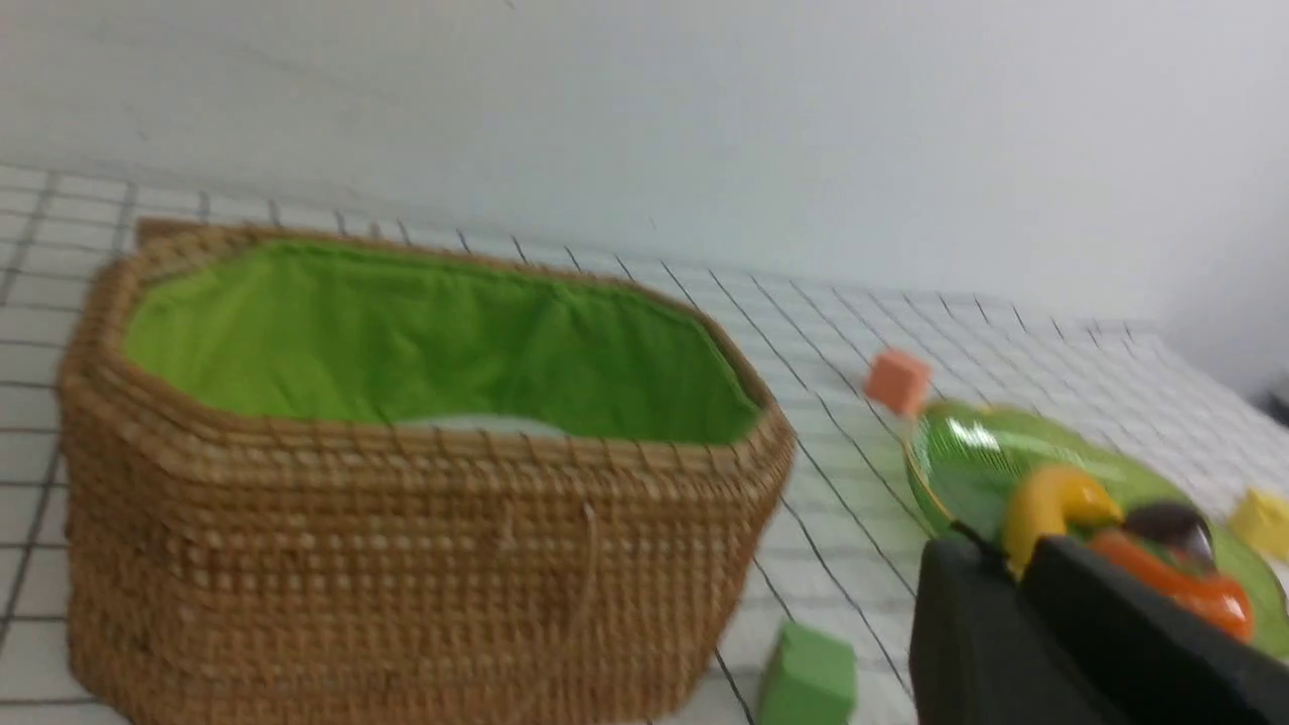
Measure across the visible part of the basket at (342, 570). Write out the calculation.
Actual size: about 25.1 cm
Edges: (68, 472), (788, 472)
Size in pixels = 788 - 68 = 720 px
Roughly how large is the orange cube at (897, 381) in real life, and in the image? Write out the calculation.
Actual size: about 4.6 cm
Edges: (871, 368), (925, 395)
Size in pixels = sqrt((925 - 871)^2 + (395 - 368)^2) = 60 px
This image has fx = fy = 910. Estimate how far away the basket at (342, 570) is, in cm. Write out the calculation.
Distance from the camera = focal length * actual size / size in pixels = 910 * 25.1 / 720 = 31.7 cm
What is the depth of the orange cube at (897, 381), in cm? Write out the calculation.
Distance from the camera = focal length * actual size / size in pixels = 910 * 4.6 / 60 = 69.8 cm
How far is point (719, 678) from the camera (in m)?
0.419
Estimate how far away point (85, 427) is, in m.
0.275
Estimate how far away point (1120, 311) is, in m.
1.170
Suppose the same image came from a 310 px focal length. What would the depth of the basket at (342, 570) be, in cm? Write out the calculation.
Distance from the camera = focal length * actual size / size in pixels = 310 * 25.1 / 720 = 10.8 cm
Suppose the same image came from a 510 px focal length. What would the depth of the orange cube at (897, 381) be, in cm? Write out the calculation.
Distance from the camera = focal length * actual size / size in pixels = 510 * 4.6 / 60 = 39.1 cm
